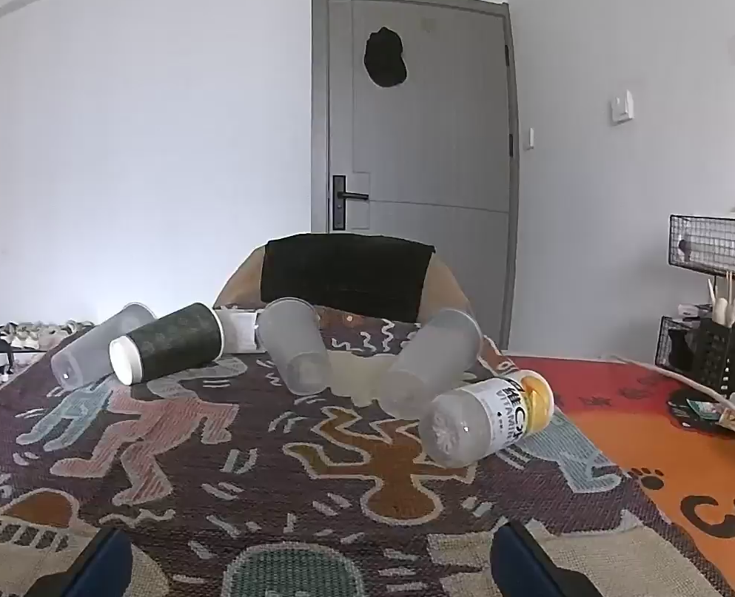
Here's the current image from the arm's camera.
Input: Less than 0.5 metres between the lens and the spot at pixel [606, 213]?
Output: no
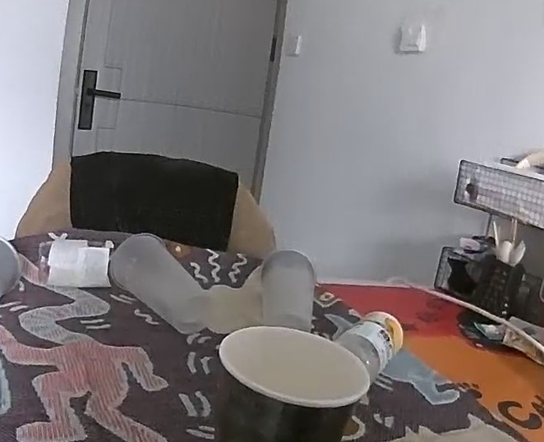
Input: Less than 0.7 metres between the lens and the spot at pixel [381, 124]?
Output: no
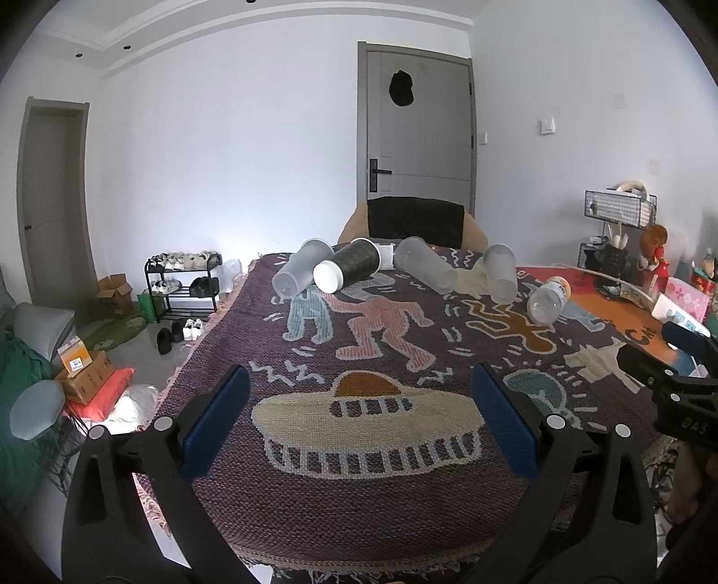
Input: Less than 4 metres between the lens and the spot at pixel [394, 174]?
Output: yes
